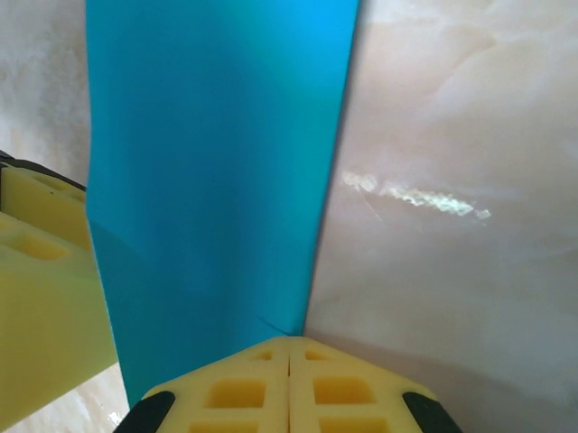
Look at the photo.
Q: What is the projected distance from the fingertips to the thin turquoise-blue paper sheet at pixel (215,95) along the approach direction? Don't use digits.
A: Forty millimetres.
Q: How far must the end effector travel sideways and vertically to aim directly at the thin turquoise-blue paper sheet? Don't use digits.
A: Twenty-two millimetres left; sixty millimetres up.
